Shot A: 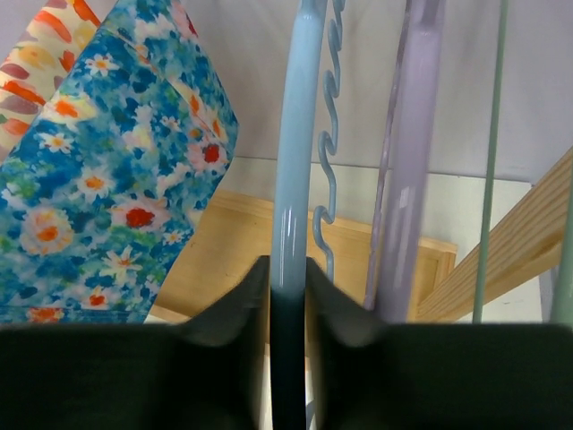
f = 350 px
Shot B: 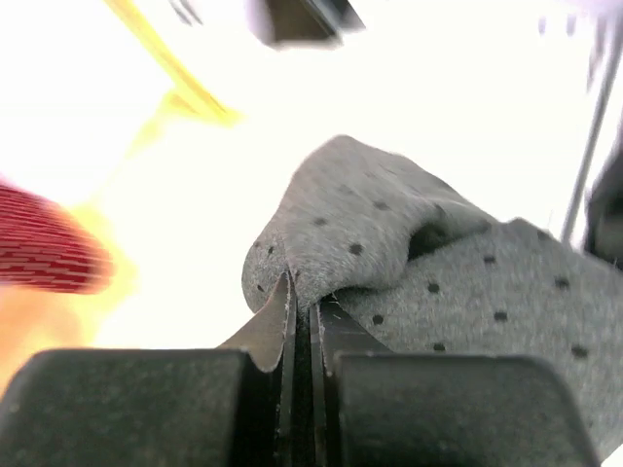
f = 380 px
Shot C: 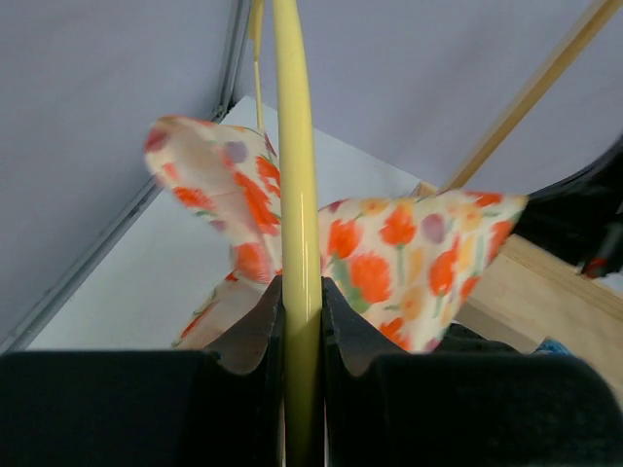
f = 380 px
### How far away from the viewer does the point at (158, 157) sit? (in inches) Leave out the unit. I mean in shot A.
12.2

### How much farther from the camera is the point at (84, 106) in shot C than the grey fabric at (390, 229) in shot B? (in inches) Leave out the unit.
9.4

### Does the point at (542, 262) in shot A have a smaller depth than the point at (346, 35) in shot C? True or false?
True

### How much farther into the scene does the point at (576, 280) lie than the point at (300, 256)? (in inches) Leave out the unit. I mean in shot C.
25.0

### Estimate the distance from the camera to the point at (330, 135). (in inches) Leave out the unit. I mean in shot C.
32.5

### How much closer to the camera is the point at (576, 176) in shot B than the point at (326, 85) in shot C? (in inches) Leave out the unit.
13.4

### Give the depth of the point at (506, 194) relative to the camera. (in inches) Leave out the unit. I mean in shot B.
16.4

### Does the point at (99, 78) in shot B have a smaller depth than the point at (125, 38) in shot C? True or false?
False

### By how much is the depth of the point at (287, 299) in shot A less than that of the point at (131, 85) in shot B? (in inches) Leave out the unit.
23.3

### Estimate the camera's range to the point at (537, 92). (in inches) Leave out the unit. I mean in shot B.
18.3

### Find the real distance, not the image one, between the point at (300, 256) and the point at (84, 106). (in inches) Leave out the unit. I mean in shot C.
15.6

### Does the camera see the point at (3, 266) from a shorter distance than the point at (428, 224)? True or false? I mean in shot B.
False

